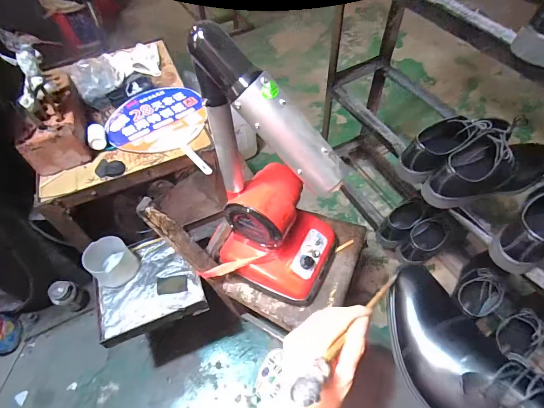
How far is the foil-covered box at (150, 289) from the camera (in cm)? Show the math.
Opposite edges: (98, 320), (201, 280)
Physical size: about 25.1 cm
Size in the image = sqrt((201 - 98)^2 + (320 - 280)^2) = 110 px
Focal length: about 330 px
Distance from the camera = focal length * physical size / size in the image = 330 * 25.1 / 110 = 75.3 cm
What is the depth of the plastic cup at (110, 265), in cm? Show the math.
Opposite edges: (91, 242), (127, 282)
Physical size: about 12.0 cm
Size in the image = sqrt((127 - 91)^2 + (282 - 242)^2) = 54 px
Distance from the camera = focal length * physical size / size in the image = 330 * 12.0 / 54 = 73.3 cm
